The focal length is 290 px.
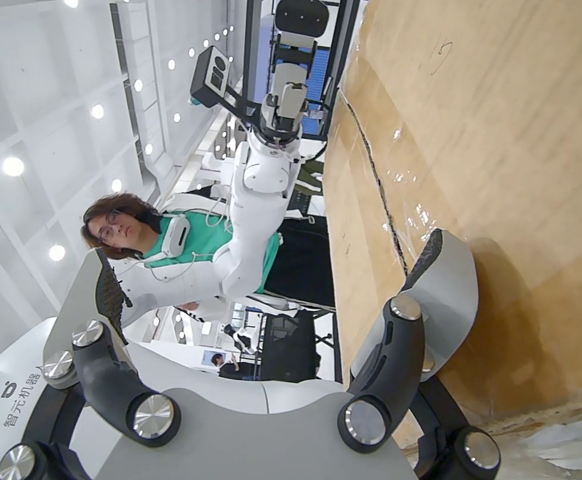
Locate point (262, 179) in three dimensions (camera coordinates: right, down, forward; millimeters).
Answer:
(-57, -96, 464)

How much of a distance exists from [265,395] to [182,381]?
4.91 inches

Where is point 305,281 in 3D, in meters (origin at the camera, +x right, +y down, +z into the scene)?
(0.027, 0.142, 0.946)

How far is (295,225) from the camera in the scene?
99.5cm

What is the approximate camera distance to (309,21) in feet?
1.00

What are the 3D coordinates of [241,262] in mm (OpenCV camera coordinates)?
(-123, 54, 627)

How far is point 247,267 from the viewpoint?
2.098ft

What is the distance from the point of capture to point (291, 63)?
0.33m

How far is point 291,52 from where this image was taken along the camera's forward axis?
32.6 centimetres

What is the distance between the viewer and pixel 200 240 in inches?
37.69

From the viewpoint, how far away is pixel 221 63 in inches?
13.22

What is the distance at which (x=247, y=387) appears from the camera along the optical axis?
453 mm

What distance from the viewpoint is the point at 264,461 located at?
0.06 meters
